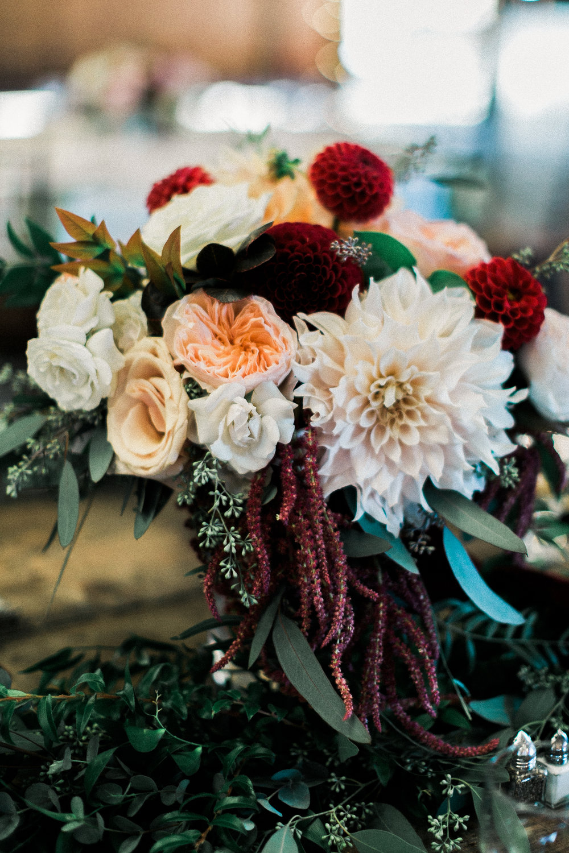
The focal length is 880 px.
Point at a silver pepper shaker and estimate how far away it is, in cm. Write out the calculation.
Location: (526, 771)
Endpoints: (522, 730), (530, 802)
Apparent size = √((530 − 522)² + (802 − 730)²) = 72 px
Actual size ≈ 4.1 cm
Depth = focal length × actual size ÷ apparent size = 880 × 4.1 ÷ 72 = 50.1 cm
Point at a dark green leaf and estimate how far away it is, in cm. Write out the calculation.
Location: (312, 678)
Endpoints: (275, 622), (357, 741)
Apparent size = √((357 − 275)² + (741 − 622)²) = 145 px
Actual size ≈ 8.5 cm
Depth = focal length × actual size ÷ apparent size = 880 × 8.5 ÷ 145 = 51.6 cm
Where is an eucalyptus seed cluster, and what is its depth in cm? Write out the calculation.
Location: (218, 520)
Endpoints: (198, 459), (249, 605)
Apparent size = √((249 − 198)² + (605 − 459)²) = 155 px
Actual size ≈ 9.8 cm
Depth = focal length × actual size ÷ apparent size = 880 × 9.8 ÷ 155 = 55.6 cm
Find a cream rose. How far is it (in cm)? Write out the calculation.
Location: (148, 413)
Endpoints: (146, 476), (149, 338)
Apparent size = √((149 − 146)² + (476 − 338)²) = 138 px
Actual size ≈ 8.9 cm
Depth = focal length × actual size ÷ apparent size = 880 × 8.9 ÷ 138 = 56.8 cm
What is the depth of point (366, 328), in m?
0.54
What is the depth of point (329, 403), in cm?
54.1
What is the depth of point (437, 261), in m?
0.64
